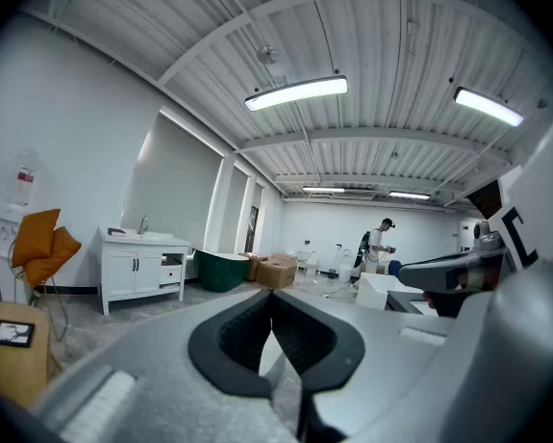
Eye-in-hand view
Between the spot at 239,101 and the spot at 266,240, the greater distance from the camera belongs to the spot at 266,240.
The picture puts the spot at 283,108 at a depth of 5.7 feet.
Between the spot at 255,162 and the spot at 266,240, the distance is 7.7 feet.
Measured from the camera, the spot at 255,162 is 10.3 feet away.
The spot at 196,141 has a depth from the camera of 6.7 feet.
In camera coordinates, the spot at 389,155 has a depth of 7.4 feet.
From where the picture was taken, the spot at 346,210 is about 15.0 feet away.
